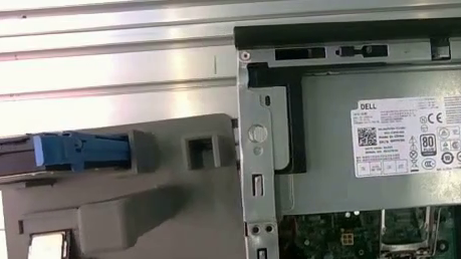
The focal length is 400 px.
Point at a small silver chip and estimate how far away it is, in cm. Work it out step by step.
Position in the image: (47, 247)
Edge pixels: (29, 253), (67, 250)
Apparent size = sqrt((67 - 29)^2 + (253 - 250)^2) = 38 px
Actual size ≈ 3.4 cm
Distance = focal length * actual size / apparent size = 400 * 3.4 / 38 = 35.8 cm
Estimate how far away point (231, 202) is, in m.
0.37
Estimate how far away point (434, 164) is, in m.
0.22
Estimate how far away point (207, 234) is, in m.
0.37
